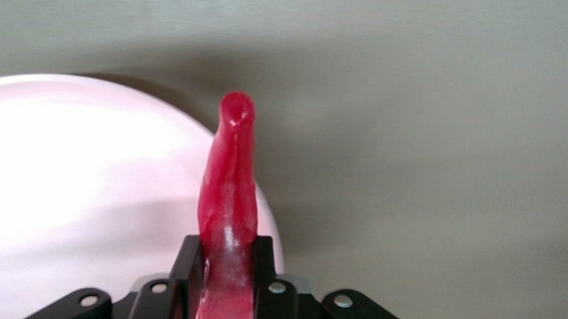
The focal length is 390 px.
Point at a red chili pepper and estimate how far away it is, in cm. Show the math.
Pixel: (227, 207)
Endpoints: (199, 219), (257, 219)
Size in the image = 257 - 199 = 58 px
Real size: about 2.1 cm
Depth = focal length * real size / size in the image = 390 * 2.1 / 58 = 14.1 cm
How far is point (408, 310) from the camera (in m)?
0.228
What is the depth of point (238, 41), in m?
0.186
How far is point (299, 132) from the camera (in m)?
0.198
